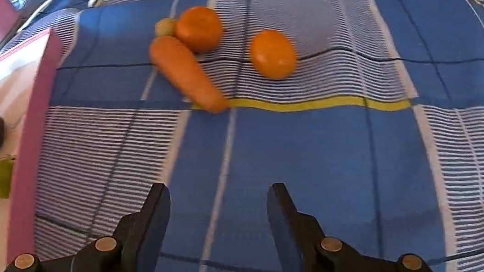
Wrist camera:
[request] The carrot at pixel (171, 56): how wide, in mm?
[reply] approximately 24 millimetres
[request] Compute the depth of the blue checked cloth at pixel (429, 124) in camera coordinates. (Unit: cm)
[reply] approximately 15.2 centimetres
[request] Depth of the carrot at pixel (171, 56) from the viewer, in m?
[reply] approximately 0.216 metres
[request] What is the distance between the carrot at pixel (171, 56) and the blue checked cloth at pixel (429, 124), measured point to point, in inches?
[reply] approximately 7.8 inches
